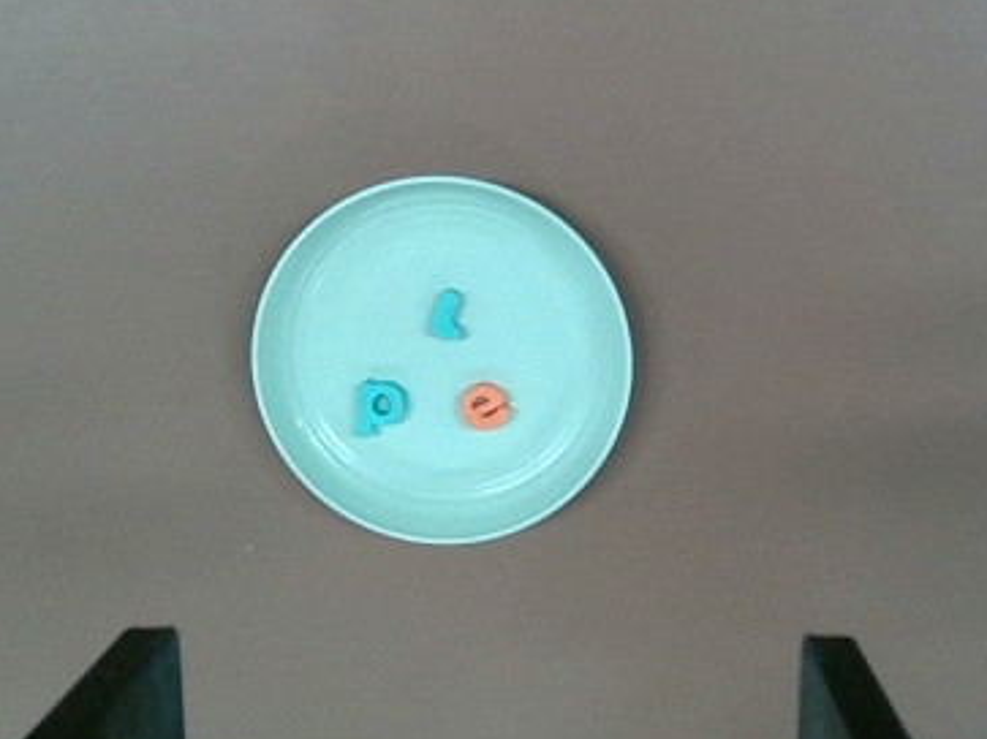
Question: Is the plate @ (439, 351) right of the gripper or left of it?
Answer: That's left.

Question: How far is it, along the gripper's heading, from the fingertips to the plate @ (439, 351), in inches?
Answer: About 16.0 inches along the axis.

